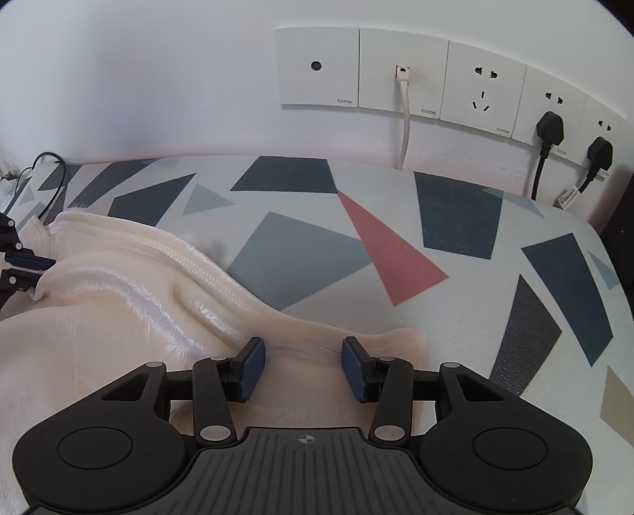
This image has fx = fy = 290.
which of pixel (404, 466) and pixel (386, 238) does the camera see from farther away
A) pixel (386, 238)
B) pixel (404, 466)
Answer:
A) pixel (386, 238)
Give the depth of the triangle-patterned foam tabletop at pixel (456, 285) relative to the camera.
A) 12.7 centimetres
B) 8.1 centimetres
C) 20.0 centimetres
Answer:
C) 20.0 centimetres
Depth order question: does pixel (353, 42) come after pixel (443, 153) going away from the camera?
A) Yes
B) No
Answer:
B) No
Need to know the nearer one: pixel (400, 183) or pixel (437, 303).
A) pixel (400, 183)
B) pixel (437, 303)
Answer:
B) pixel (437, 303)
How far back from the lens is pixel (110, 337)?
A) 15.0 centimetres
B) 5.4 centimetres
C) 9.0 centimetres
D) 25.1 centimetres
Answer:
A) 15.0 centimetres
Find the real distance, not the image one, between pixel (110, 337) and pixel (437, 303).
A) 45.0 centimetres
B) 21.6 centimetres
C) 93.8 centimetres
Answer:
B) 21.6 centimetres
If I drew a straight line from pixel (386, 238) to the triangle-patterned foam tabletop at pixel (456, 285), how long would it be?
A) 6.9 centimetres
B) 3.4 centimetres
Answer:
A) 6.9 centimetres
